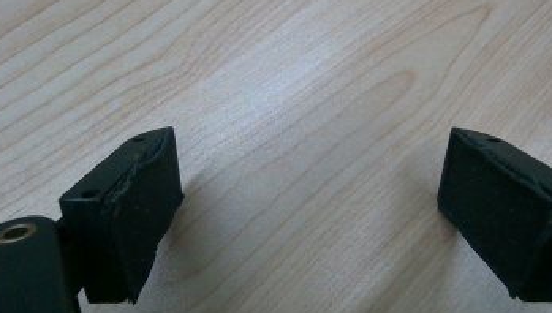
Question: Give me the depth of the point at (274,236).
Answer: From the lens, the point at (274,236) is about 9.9 centimeters away.

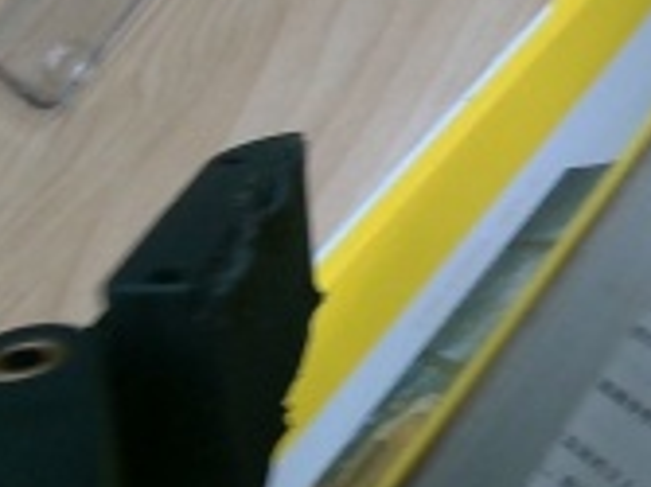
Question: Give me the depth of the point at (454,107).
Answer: From the lens, the point at (454,107) is about 21.6 centimeters away.

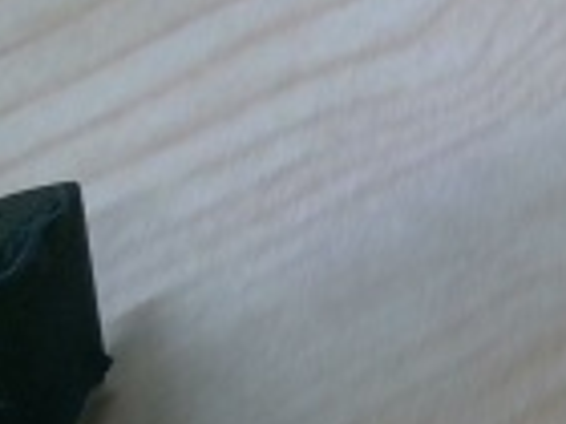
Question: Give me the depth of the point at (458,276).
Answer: From the lens, the point at (458,276) is about 10.2 centimeters away.

